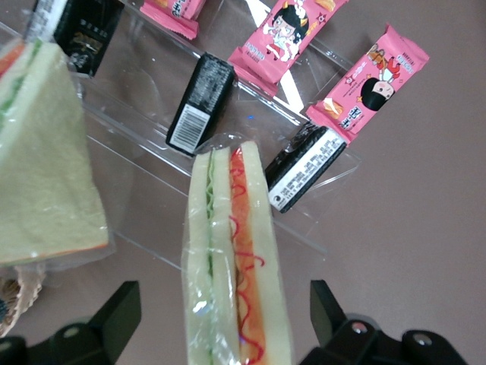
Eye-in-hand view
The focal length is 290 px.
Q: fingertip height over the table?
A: The tips are 22.3 cm up.
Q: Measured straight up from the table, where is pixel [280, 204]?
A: Its height is 14.0 cm.
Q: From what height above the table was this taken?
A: It's 36.3 cm up.
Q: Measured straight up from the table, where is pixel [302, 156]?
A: It's 14.1 cm up.
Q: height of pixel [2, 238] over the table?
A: Its height is 22.7 cm.
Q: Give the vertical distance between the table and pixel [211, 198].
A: Its height is 18.3 cm.
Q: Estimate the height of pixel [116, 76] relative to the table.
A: It's 0.0 cm up.
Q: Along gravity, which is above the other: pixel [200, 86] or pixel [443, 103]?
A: It's pixel [200, 86].
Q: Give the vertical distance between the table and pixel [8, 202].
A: It's 22.2 cm up.
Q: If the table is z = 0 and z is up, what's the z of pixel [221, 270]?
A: Its height is 21.7 cm.
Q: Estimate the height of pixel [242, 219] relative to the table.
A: Its height is 19.7 cm.
